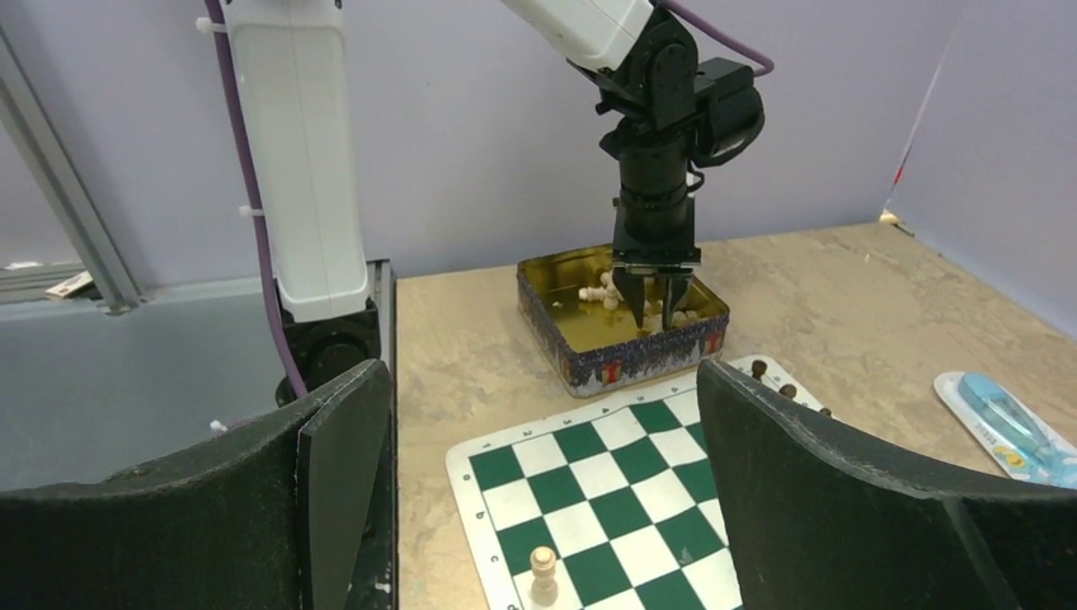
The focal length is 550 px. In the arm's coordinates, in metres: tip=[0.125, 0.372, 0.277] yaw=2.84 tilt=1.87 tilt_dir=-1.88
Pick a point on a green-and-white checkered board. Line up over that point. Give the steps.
Green-and-white checkered board: at (584, 483)
Spot straight below the gripper: below the image
Offset right in the image ≈ 0.027 m
Offset up in the image ≈ 0.171 m
Image right, in the arm's axes = (cos(yaw), sin(yaw)) = (cos(2.84), sin(2.84)) = (-0.955, 0.297)
Image up, in the arm's axes = (-sin(yaw), cos(yaw)) = (-0.297, -0.955)
Move = offset right × image right + offset up × image up = 0.027 × (-0.955, 0.297) + 0.171 × (-0.297, -0.955) = (-0.077, -0.155) m
Goal = tip + move = (0.125, 0.372) + (-0.077, -0.155) = (0.048, 0.217) m
Length of the move = √((-0.077)² + (-0.155)²) = 0.173 m
Lined up before the move (within 0.02 m)? 0.173 ≥ 0.02, so no
